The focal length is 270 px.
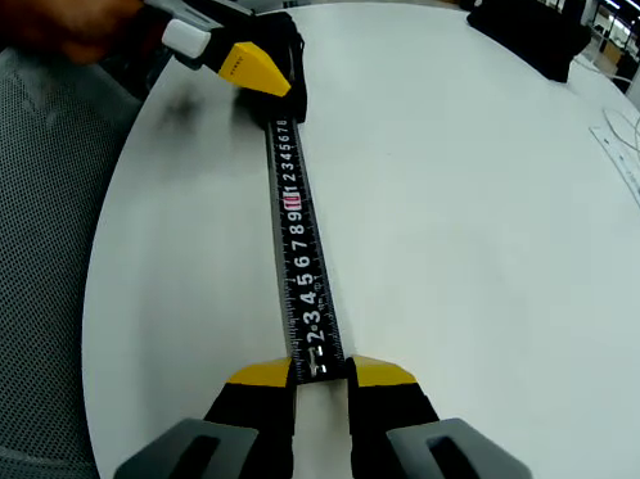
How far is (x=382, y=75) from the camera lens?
0.240m

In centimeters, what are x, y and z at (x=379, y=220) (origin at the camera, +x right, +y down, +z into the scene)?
(3.6, -1.1, 16.2)

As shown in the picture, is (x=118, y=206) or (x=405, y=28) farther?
(x=405, y=28)

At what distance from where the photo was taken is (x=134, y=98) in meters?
0.253

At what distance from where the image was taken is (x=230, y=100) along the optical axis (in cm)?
23.3

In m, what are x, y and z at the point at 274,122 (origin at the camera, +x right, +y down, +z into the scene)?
(-0.034, -0.088, 0.190)

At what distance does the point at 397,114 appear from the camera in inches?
8.16

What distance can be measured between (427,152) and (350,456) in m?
0.202

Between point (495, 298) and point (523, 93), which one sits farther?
point (523, 93)

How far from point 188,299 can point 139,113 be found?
0.254 meters

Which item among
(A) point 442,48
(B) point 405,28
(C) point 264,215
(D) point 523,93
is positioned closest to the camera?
(C) point 264,215

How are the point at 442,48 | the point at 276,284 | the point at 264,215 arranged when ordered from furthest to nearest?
the point at 442,48 > the point at 264,215 > the point at 276,284

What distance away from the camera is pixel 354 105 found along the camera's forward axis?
0.215 m

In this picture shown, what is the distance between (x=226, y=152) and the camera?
7.77 inches

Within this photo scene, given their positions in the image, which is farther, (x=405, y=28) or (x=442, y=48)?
(x=405, y=28)

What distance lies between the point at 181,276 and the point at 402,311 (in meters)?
0.130

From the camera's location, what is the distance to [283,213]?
15.0 centimetres

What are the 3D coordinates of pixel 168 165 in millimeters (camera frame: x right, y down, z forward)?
(-126, -62, 197)

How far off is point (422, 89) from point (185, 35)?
21.6cm

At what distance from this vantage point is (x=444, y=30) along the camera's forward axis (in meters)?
0.323

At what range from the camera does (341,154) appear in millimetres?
188

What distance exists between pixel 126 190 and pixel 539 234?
328 mm

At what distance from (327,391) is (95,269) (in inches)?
7.30
